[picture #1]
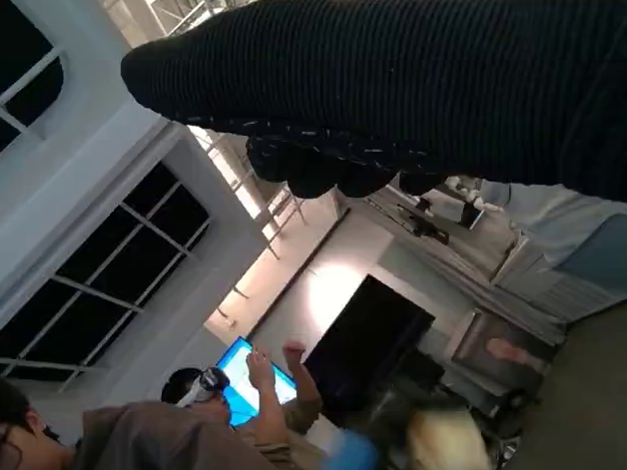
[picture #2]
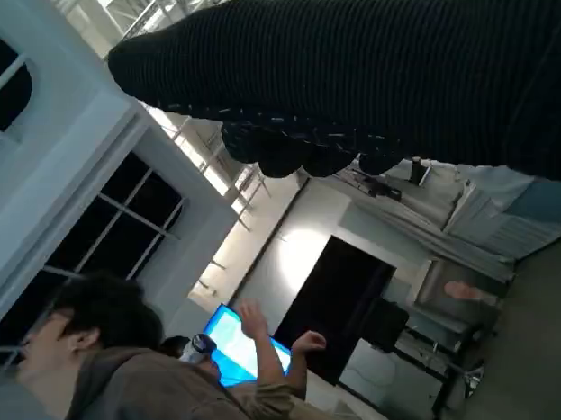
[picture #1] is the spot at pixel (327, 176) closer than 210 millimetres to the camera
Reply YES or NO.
YES

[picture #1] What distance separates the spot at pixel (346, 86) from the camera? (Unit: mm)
66 millimetres

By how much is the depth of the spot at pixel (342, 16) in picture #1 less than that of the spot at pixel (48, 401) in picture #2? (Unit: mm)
517 millimetres

